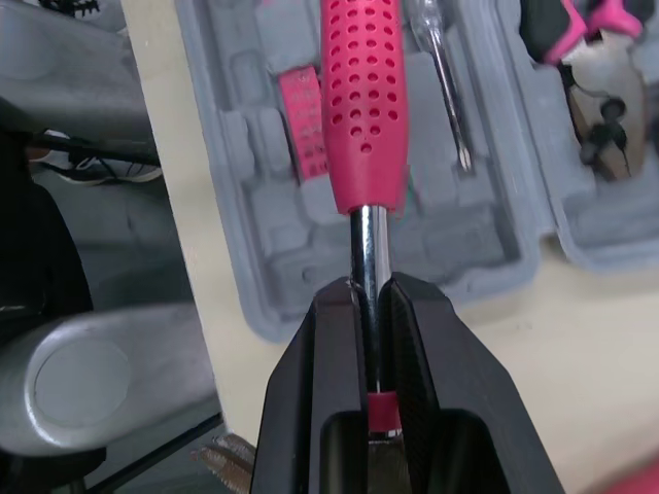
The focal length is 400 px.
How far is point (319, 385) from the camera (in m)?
0.061
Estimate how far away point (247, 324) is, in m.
0.161
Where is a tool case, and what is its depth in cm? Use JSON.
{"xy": [467, 234], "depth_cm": 15.6}
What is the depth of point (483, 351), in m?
0.066
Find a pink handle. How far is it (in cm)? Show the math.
Location: (365, 97)
Edge pixels: (322, 107), (406, 104)
Apparent span = sqrt((406 - 322)^2 + (107 - 104)^2) = 84 px
True span: about 2.2 cm
Distance = focal length * true span / apparent span = 400 * 2.2 / 84 = 10.5 cm
